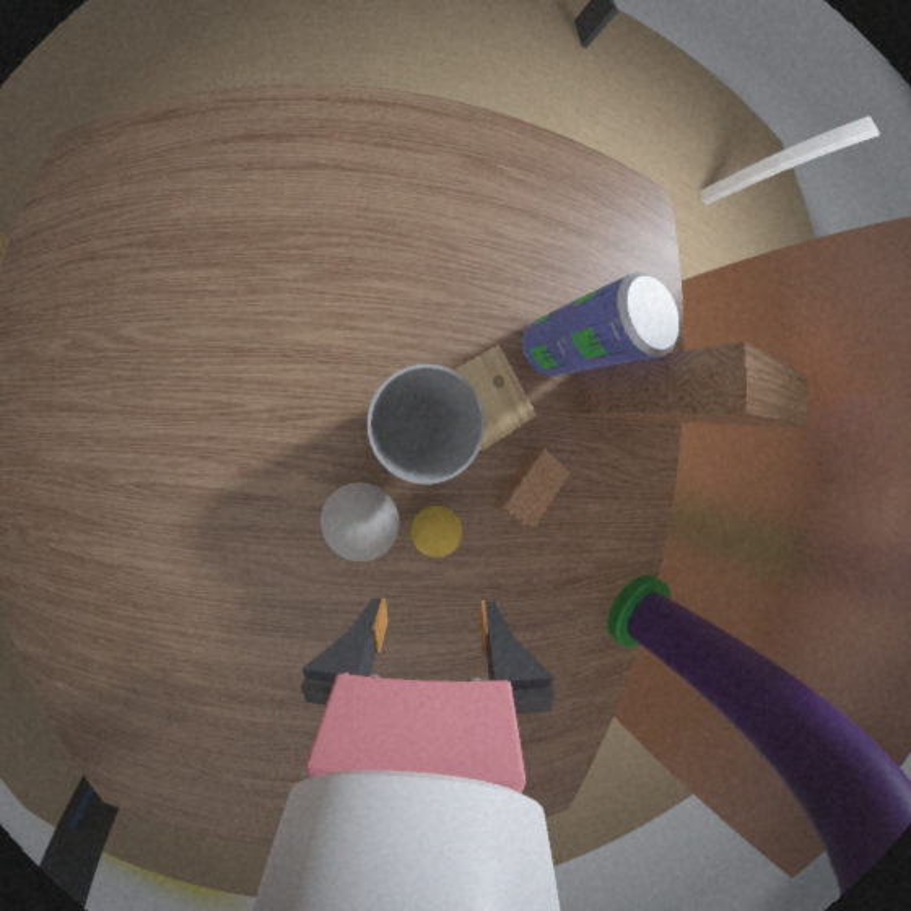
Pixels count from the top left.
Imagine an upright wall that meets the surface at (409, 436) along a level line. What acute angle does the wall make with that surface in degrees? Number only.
90

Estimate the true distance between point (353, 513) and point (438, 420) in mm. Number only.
99

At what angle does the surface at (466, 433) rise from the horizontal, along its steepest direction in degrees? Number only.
85

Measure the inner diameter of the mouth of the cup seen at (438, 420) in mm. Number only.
64

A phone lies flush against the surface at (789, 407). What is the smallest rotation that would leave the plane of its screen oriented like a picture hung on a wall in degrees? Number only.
90

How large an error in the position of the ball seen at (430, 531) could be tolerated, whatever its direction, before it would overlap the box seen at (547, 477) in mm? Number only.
37

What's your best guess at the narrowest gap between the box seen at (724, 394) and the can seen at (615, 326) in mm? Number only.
10

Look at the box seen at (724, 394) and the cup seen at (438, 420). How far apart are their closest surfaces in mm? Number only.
119

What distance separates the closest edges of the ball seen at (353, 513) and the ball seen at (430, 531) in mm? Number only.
12

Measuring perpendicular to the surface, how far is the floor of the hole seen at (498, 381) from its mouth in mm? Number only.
5

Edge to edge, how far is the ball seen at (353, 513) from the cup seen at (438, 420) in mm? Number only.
22

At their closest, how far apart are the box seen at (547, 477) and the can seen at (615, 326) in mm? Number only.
63

